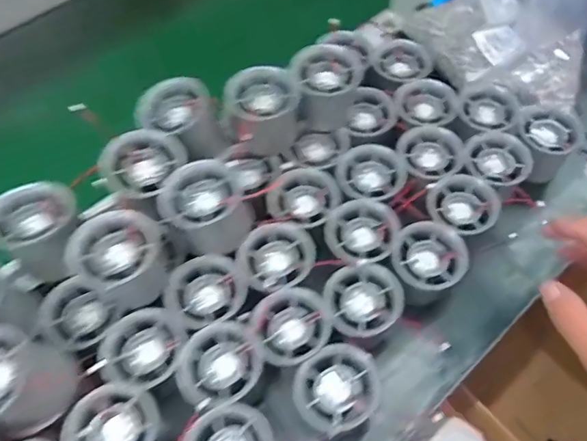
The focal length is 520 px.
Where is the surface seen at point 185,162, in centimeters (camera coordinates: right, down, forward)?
(-8.3, -4.5, 41.4)

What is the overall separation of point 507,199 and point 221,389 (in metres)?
0.282

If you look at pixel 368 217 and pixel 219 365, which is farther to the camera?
pixel 368 217

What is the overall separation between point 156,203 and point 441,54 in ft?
1.133

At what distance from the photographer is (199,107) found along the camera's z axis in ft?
1.394

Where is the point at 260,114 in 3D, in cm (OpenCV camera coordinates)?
(-2.7, -8.8, 43.6)

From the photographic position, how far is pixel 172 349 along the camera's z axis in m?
0.388

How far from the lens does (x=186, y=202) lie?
1.282 feet

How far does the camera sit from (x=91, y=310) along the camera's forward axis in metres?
0.417

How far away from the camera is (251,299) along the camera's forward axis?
0.396 m

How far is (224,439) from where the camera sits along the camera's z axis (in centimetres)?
35.6

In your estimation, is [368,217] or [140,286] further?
[368,217]

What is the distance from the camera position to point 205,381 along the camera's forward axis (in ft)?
1.236

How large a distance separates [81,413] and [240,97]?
0.856ft

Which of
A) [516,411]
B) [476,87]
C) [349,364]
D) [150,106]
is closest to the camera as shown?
[349,364]

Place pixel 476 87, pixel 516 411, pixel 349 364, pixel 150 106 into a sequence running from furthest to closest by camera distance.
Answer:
pixel 516 411
pixel 476 87
pixel 150 106
pixel 349 364

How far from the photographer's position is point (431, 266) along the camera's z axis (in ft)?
1.350

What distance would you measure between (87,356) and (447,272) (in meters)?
0.272

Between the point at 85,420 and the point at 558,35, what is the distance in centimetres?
54.3

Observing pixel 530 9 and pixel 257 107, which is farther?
pixel 530 9

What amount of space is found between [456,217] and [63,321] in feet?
1.050

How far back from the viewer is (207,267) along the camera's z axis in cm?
41.5

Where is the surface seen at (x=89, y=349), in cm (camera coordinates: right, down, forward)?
(-14.4, 9.2, 38.6)
